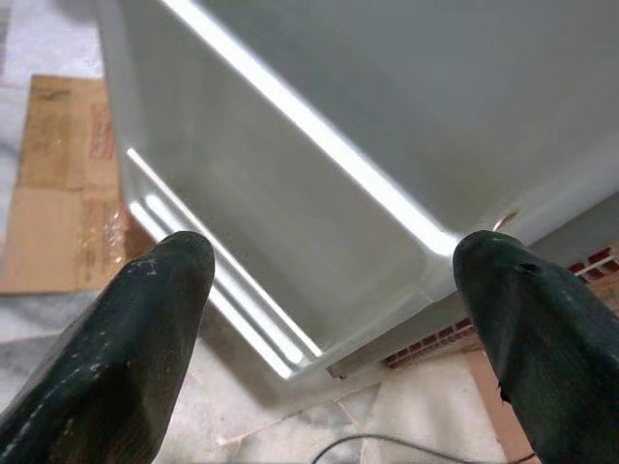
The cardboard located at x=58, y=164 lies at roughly 0.88m from the camera.
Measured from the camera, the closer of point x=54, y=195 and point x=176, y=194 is point x=176, y=194.
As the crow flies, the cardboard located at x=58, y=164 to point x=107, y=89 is 0.60m.
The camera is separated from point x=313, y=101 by 0.28m.
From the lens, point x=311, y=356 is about 0.48m away.
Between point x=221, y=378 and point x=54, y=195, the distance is 0.53m.
